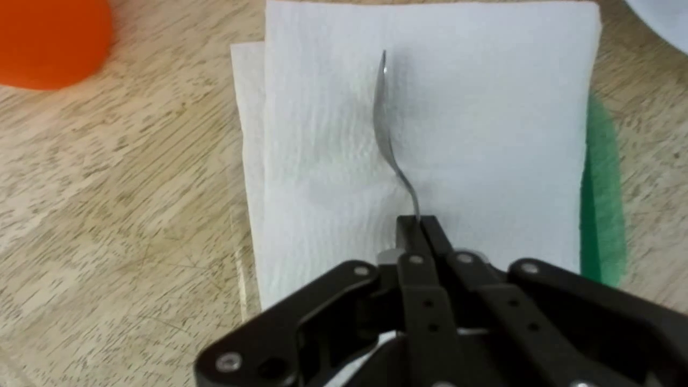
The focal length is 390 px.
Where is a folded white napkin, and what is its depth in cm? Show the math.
Location: (494, 135)
Edge pixels: (243, 154), (585, 155)
Apparent span = sqrt((585 - 243)^2 + (155 - 154)^2) = 342 px
Actual span: about 15.5 cm
Depth = focal length * actual span / apparent span = 390 * 15.5 / 342 = 17.7 cm
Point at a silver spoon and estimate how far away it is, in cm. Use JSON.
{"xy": [381, 121], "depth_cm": 17.5}
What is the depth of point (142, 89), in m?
0.18
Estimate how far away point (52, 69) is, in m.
0.16
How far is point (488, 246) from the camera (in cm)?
17.8
